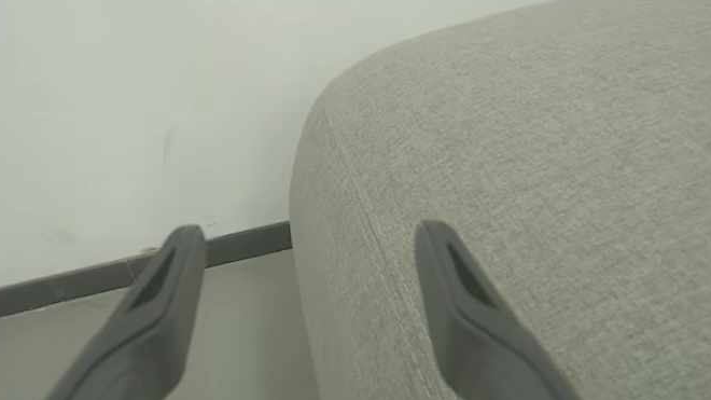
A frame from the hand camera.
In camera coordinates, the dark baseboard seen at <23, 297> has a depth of 0.70 m.
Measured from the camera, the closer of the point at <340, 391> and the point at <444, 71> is the point at <340, 391>.
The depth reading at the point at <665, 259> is 0.17 m.
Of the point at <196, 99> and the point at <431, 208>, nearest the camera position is the point at <431, 208>.
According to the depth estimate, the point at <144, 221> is 0.69 m from the camera.
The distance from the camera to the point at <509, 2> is 0.64 m.
